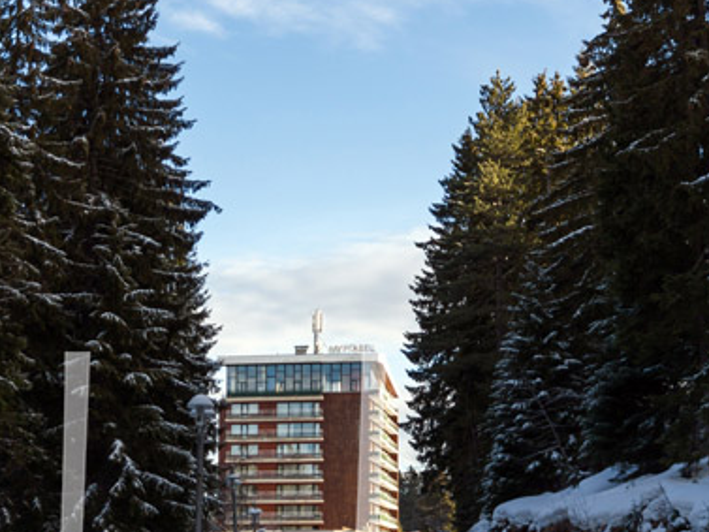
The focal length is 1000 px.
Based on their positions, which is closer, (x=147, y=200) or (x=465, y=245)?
(x=147, y=200)

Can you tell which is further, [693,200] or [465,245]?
[465,245]

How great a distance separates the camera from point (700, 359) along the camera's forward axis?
26896mm

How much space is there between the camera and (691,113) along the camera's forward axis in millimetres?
25936

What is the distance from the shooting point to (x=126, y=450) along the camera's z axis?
84.5 ft

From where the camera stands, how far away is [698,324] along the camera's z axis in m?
26.2

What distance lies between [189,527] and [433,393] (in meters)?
27.4

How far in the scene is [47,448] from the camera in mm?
25027

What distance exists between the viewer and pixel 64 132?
94.7 feet

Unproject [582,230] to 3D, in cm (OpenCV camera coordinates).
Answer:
(780, -119, 3401)

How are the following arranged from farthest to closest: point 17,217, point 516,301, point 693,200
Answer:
point 516,301, point 693,200, point 17,217

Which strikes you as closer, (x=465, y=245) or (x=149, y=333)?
(x=149, y=333)

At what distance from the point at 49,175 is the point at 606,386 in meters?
20.1

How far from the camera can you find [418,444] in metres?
55.1

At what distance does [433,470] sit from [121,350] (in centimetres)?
3544

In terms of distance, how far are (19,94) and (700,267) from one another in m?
16.8

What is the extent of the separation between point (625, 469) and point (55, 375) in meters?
18.7

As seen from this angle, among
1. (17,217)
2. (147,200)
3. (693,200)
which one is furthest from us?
(147,200)

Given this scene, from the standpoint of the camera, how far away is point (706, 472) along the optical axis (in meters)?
26.7

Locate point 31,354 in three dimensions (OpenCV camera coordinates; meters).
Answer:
(-8.05, 2.24, 25.19)

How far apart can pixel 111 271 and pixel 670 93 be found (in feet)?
50.4

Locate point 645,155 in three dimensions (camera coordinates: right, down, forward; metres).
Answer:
(7.51, -2.83, 25.62)

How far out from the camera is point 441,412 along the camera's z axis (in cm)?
5343
